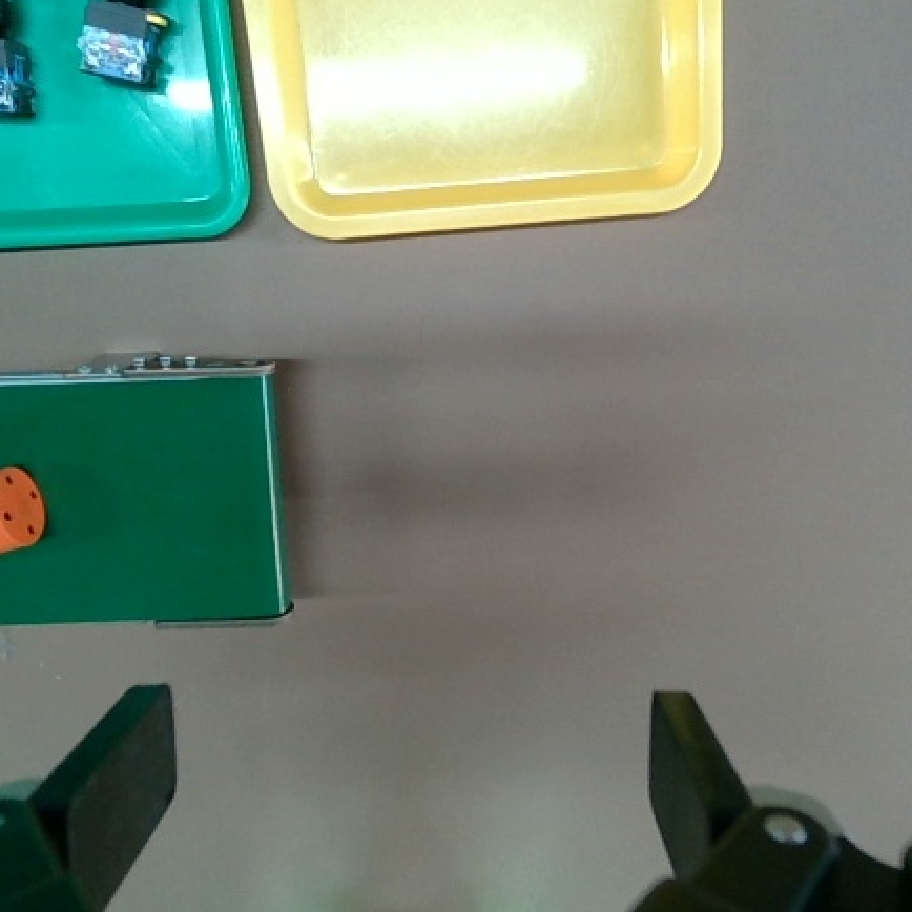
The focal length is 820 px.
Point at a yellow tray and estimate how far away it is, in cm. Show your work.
Position in the image: (471, 66)
Opposite edges: (255, 73), (719, 73)
Apparent size = 719 - 255 = 464 px
Physical size: about 26.4 cm
Depth = focal length * physical size / apparent size = 820 * 26.4 / 464 = 46.7 cm
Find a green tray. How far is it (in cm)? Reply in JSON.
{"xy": [154, 463], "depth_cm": 46.7}
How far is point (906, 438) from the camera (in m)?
0.553
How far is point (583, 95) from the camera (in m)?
0.486
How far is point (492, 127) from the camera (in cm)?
48.9
